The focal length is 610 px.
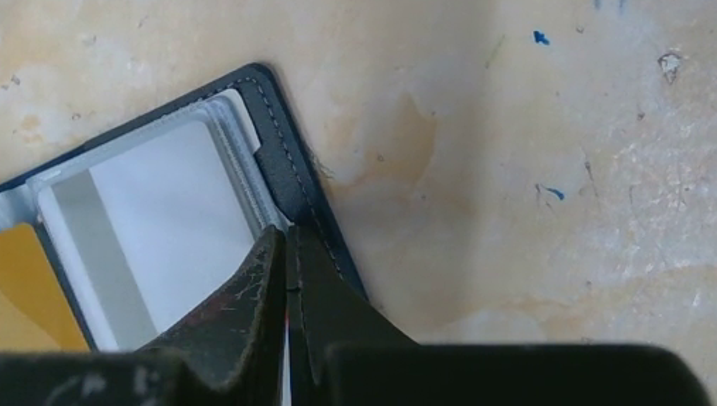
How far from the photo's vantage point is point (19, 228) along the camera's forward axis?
16.3 cm

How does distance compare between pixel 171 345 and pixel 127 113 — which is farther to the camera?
pixel 127 113

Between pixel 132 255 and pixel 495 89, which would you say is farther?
pixel 132 255

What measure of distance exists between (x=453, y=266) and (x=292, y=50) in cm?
6.5

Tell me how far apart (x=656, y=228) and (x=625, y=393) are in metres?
0.115

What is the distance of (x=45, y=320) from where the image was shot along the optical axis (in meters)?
0.162

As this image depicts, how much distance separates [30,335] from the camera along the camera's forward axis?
16.0 cm

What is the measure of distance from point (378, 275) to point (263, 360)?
0.080 m

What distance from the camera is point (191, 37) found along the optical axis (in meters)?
0.150

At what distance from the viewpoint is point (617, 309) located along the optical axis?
5.70 inches

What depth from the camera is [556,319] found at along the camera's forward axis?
149 mm

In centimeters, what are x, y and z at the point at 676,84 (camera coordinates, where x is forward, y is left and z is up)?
(12.9, -6.5, 2.5)

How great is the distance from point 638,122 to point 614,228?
24mm

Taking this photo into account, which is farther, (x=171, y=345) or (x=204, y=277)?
(x=204, y=277)

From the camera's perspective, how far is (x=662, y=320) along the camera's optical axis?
0.470 ft

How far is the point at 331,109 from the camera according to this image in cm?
14.7

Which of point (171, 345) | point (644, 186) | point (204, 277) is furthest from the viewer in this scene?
point (204, 277)

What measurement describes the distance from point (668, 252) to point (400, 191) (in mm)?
59

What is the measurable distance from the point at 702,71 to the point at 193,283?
0.418 feet

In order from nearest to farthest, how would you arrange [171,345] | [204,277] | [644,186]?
[171,345] → [644,186] → [204,277]

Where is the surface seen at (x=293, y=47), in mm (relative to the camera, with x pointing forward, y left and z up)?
(145, 16, 38)

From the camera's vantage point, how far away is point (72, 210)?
0.162 m

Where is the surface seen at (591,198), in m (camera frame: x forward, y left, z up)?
(0.139, -0.051, 0.001)
